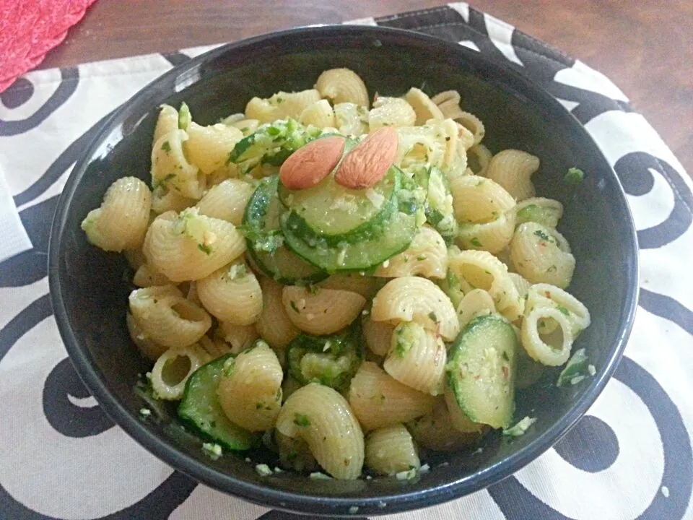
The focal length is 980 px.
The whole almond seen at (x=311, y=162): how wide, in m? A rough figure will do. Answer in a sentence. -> For the whole almond seen at (x=311, y=162), the width is 0.01 m.
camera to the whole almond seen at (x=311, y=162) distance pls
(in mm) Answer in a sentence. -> From where the picture was taken, the whole almond seen at (x=311, y=162) is about 278 mm away.
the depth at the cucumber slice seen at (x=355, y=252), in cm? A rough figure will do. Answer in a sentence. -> The cucumber slice seen at (x=355, y=252) appears at a camera distance of 28 cm.
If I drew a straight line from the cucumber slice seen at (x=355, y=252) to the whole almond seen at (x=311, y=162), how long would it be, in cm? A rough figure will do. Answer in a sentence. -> The real-world distance between the cucumber slice seen at (x=355, y=252) and the whole almond seen at (x=311, y=162) is approximately 3 cm.
